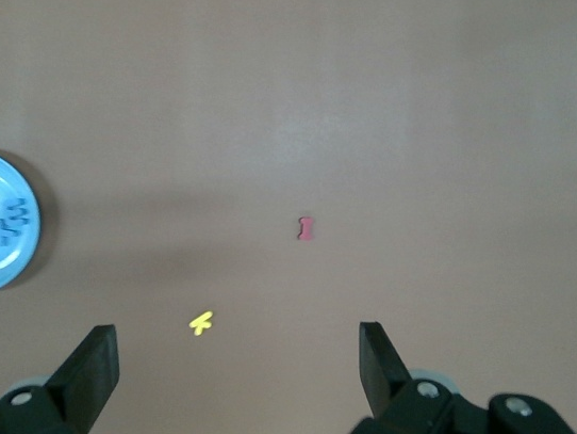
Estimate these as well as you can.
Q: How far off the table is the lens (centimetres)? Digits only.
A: 58.7
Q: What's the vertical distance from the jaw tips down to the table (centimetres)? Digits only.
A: 42.5
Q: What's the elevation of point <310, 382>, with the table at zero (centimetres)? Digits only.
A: 0.0
